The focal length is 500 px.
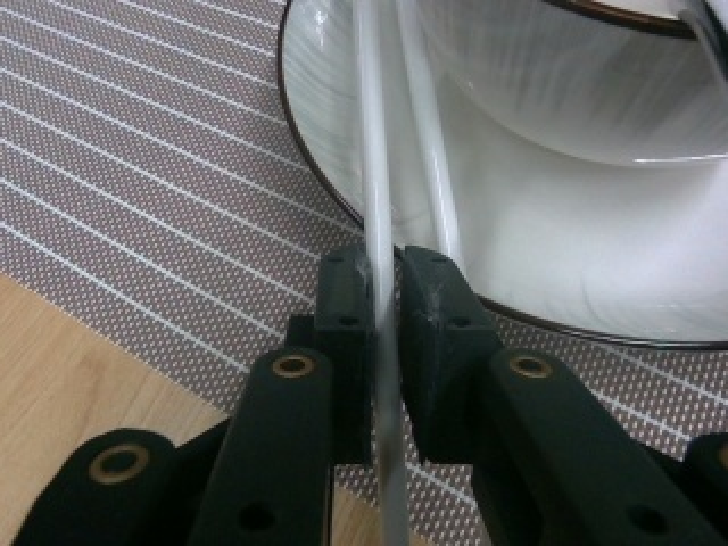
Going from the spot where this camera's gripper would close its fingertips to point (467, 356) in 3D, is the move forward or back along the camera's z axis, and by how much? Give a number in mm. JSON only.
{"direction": "back", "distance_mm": 37}

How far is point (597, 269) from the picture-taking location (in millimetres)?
130

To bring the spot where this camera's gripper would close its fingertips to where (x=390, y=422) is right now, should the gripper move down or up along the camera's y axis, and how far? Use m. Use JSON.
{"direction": "down", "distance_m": 0.020}

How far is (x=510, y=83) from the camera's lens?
10.3 cm

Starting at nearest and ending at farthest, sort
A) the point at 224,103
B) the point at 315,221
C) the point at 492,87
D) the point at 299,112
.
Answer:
1. the point at 492,87
2. the point at 299,112
3. the point at 315,221
4. the point at 224,103

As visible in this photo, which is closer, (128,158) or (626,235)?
(626,235)

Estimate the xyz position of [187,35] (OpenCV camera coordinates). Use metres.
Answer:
(-0.068, -0.092, 0.187)

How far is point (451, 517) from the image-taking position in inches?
4.60

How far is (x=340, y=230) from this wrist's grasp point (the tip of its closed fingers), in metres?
0.04

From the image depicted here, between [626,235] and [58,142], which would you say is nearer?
[626,235]

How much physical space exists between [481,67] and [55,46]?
6.91 inches

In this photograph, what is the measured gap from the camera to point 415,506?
0.12m

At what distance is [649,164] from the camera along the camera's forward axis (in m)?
0.11

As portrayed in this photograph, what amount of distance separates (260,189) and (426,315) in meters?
0.09

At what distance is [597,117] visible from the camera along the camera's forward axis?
0.10 meters

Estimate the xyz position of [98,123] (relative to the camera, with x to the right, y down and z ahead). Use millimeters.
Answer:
(-95, -54, 172)

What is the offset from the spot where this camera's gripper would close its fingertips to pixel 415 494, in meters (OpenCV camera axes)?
(0.009, 0.046, 0.005)

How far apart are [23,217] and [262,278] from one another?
87 mm

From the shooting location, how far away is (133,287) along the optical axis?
0.14m

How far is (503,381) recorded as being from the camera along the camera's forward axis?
0.07m

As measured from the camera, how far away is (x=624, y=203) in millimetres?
138

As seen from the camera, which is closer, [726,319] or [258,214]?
[726,319]

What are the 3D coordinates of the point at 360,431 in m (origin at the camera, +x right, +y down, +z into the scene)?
(-0.001, 0.026, 0.081)

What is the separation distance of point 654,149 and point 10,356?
173 millimetres

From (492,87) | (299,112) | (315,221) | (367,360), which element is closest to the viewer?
(367,360)

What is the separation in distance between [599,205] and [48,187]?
0.568ft

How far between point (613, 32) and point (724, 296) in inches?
2.94
